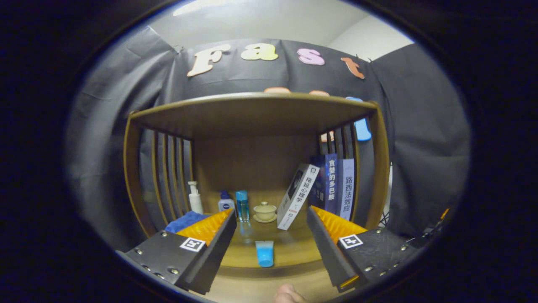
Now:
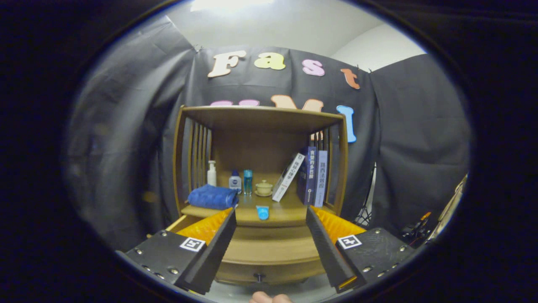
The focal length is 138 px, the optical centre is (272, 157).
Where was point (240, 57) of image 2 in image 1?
[224, 51]
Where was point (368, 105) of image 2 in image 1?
[376, 96]
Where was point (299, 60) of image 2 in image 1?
[293, 49]
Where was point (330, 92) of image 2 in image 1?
[334, 82]
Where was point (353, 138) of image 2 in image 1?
[366, 135]
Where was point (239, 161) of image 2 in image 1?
[231, 180]
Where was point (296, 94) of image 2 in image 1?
[296, 85]
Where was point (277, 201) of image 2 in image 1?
[284, 230]
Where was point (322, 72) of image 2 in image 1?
[321, 61]
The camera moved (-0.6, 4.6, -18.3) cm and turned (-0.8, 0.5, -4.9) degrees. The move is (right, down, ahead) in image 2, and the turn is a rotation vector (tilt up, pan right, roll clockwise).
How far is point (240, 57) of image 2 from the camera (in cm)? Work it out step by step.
In image 1: (224, 51)
Lens distortion: too large to triangulate
Depth by eye ≈ 77.8 cm
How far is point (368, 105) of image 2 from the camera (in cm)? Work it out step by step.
In image 1: (376, 96)
Lens distortion: too large to triangulate
Depth by eye ≈ 86.5 cm
